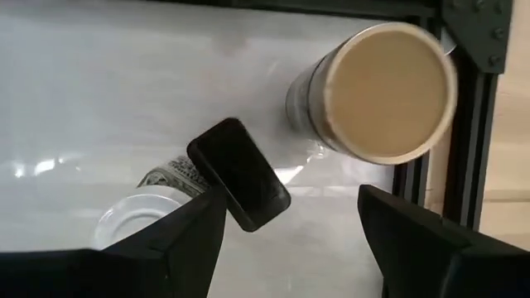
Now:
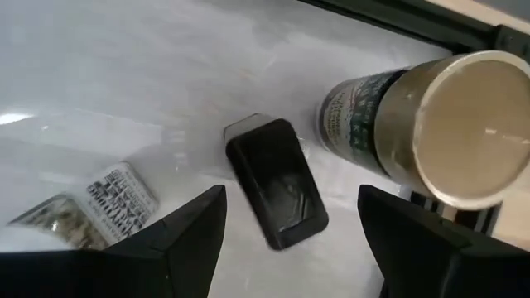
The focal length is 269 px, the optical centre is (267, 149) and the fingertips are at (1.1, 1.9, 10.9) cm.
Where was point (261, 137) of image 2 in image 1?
[214, 137]
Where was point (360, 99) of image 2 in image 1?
[300, 88]
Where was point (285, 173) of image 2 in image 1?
[243, 164]
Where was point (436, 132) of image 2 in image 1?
[348, 104]
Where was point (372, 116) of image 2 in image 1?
[307, 100]
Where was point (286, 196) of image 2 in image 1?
[247, 183]
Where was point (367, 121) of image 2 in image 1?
[306, 105]
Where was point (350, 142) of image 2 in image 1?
[304, 126]
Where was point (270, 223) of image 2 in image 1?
[239, 209]
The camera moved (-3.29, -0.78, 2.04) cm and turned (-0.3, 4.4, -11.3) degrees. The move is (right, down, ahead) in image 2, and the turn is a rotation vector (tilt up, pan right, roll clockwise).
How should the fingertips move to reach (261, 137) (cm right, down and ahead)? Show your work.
In image 1: (214, 137)
Lens distortion: small
With the camera's turn undone = (214, 137) rotated by (0.3, -4.4, 11.3) degrees = (196, 123)
Shift in x = 196 - 261 = -65 px
Pixels from centre = 196 - 267 = -71 px
Depth = (focal length * move right - pixels from centre * move ahead) / shift = (269 * (-3.29) - (-71) * 2.04) / (-65) = (-885.01 - (-144.84)) / (-65) = -740.17 / (-65) = 11.4 cm
Right of the camera = (x - centre x) * depth / focal length = (261 - 267) * 11.4 / 269 = -0.3 cm
Down from the camera = (y - centre y) * depth / focal length = (137 - 149) * 11.4 / 269 = -0.5 cm
Offset = (right, down, depth) - fingertips = (-0.3, -0.5, 11.4) - (1.1, 1.9, 10.9) = (-1.4, -2.4, 0.5) cm
Would the fingertips close on that exact spot? no
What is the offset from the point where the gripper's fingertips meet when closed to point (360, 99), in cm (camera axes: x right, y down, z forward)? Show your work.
In image 1: (300, 88)
Lens distortion: small
With the camera's turn undone = (300, 88) rotated by (0.3, -4.4, 11.3) degrees = (291, 93)
Shift in x = 291 - 360 = -69 px
Pixels from centre = 291 - 267 = 24 px
Depth = (focal length * move right - pixels from centre * move ahead) / shift = (269 * (-3.29) - 24 * 2.04) / (-69) = (-885.01 - 48.96) / (-69) = -933.97 / (-69) = 13.5 cm
Right of the camera = (x - centre x) * depth / focal length = (360 - 267) * 13.5 / 269 = 4.7 cm
Down from the camera = (y - centre y) * depth / focal length = (99 - 149) * 13.5 / 269 = -2.5 cm
Offset = (right, down, depth) - fingertips = (4.7, -2.5, 13.5) - (1.1, 1.9, 10.9) = (3.6, -4.4, 2.6) cm
Would the fingertips close on that exact spot? no
